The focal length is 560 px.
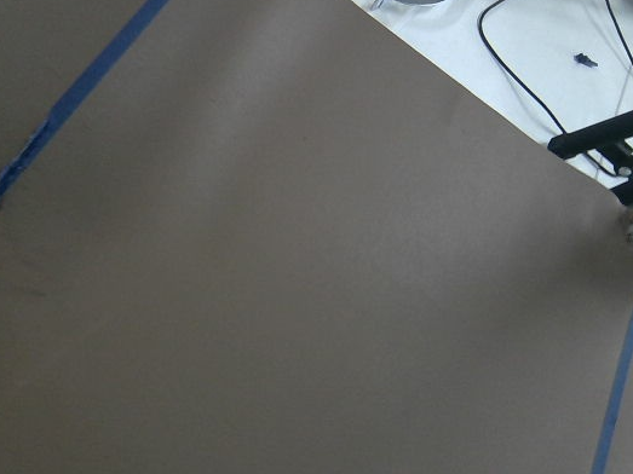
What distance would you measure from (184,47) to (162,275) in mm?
142

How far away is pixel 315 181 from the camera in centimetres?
35.1

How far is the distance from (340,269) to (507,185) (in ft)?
0.495

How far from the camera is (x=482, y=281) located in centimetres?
37.9

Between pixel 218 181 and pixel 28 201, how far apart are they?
0.101 metres

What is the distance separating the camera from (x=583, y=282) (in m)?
0.412

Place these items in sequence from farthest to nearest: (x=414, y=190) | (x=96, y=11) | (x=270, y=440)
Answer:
(x=414, y=190) > (x=96, y=11) > (x=270, y=440)

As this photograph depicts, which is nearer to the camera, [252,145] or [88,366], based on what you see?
[88,366]

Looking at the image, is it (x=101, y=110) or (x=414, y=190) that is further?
(x=414, y=190)

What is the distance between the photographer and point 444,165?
0.393 m

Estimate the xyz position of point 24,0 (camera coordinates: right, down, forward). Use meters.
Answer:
(-0.164, -0.133, 0.312)

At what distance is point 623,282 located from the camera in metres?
0.427

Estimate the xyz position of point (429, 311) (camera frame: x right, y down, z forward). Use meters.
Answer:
(0.071, 0.047, 0.356)

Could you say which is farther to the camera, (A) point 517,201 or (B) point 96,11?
(A) point 517,201

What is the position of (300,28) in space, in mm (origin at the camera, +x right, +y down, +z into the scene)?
(-11, -139, 379)

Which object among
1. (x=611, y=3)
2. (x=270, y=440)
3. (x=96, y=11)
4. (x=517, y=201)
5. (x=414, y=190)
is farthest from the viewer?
(x=611, y=3)

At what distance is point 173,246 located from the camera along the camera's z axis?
1.003 ft

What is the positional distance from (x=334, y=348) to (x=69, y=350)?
142mm

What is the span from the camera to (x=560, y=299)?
1.310 feet

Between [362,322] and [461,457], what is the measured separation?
0.327ft

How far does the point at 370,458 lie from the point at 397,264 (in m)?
0.117

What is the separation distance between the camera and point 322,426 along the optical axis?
0.310 m

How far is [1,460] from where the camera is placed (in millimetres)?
249
